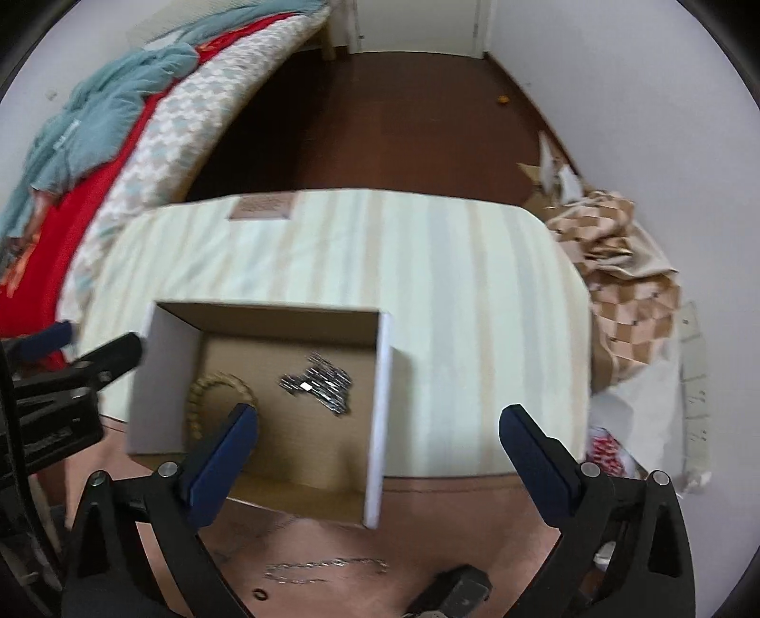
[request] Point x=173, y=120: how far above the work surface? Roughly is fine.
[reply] Its height is 2 cm.
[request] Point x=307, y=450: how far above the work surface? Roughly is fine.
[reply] Its height is 0 cm.
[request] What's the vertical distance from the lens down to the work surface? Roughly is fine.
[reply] The camera is at 22 cm.
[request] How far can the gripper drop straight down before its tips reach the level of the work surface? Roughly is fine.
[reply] I'd estimate 9 cm.
